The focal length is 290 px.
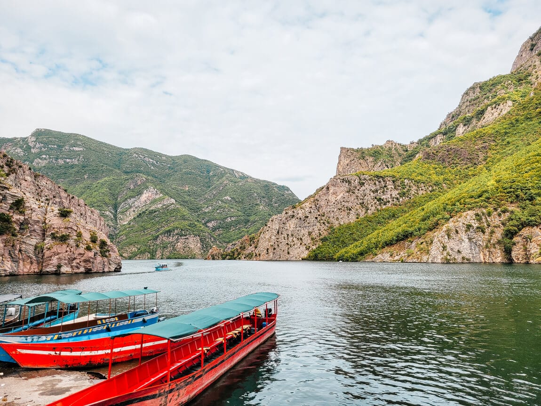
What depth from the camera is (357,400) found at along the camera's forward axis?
58.2 ft

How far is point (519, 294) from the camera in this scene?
47188 millimetres

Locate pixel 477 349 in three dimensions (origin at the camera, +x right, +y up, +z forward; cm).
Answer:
(1783, -1256, 2528)

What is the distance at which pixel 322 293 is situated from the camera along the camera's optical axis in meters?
59.0

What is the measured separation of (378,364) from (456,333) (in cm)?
1270

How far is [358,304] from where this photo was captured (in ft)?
155

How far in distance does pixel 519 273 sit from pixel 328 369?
250 feet

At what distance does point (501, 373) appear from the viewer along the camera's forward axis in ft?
67.1

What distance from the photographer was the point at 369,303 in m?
47.7

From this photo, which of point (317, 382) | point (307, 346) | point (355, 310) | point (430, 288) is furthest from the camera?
point (430, 288)

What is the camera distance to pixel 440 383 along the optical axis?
770 inches

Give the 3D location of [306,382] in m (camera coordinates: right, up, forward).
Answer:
(2.56, -12.60, 20.64)

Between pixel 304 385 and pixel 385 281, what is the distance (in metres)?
59.4

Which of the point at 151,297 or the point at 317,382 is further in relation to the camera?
the point at 151,297

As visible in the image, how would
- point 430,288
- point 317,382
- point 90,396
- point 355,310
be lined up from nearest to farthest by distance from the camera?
point 90,396 < point 317,382 < point 355,310 < point 430,288

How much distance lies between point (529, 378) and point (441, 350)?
6620 mm

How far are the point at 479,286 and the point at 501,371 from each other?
4380 centimetres

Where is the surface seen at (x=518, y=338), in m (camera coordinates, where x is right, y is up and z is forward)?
(23.05, -12.56, 27.30)

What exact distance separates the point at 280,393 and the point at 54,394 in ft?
46.8

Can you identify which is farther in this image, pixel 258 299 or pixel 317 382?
pixel 258 299

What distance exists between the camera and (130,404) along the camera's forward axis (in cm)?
1491

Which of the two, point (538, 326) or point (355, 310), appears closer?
point (538, 326)

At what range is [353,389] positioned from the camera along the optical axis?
19250 mm
